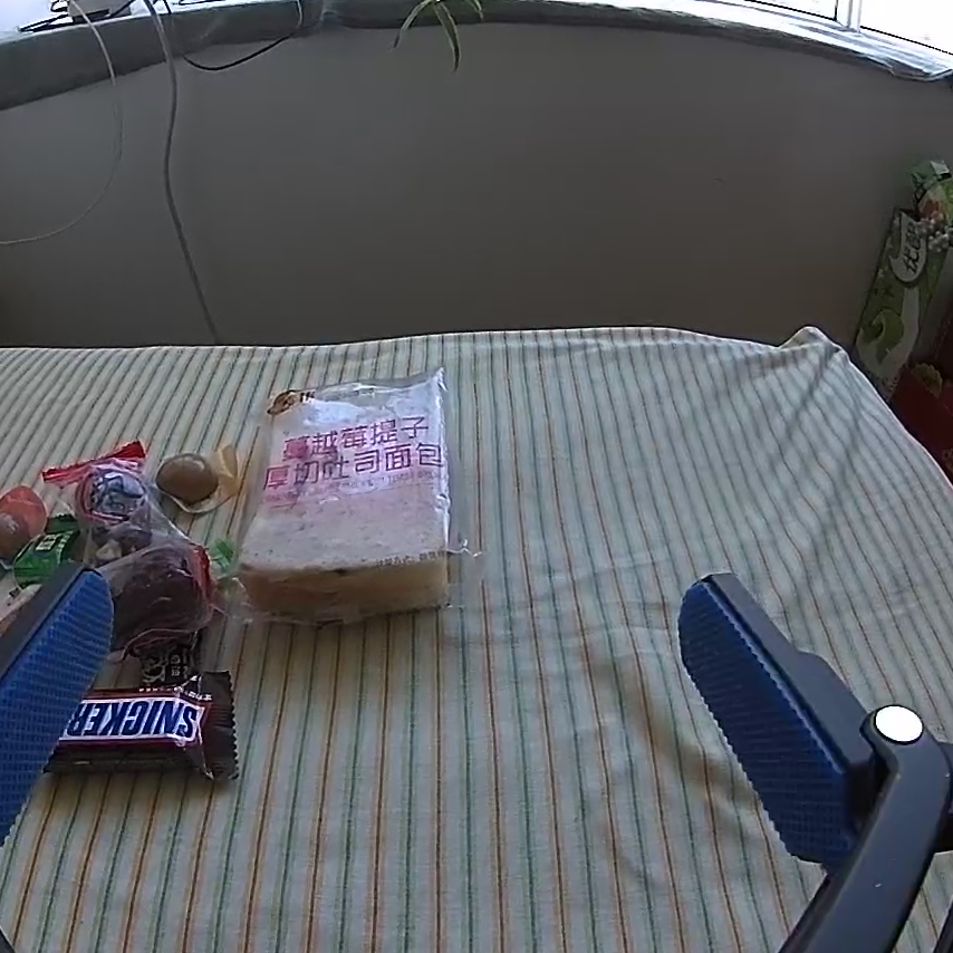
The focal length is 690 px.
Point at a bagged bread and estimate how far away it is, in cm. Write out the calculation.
Position in the image: (354, 501)
Endpoints: (246, 513), (449, 490)
Span in the image = √((449 − 246)² + (513 − 490)²) = 204 px
Physical span ≈ 8.2 cm
Depth = focal length × physical span / span in the image = 690 × 8.2 / 204 = 27.7 cm
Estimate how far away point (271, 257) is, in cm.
74.7
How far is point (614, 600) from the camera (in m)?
0.256
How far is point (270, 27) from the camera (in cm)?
61.4
